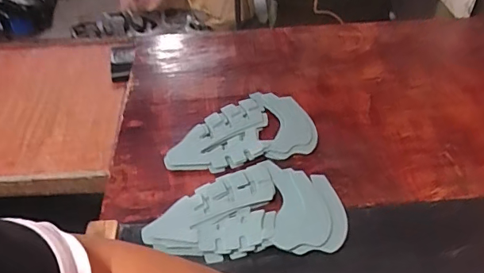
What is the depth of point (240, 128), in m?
0.63
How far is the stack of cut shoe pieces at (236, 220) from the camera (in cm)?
53.9
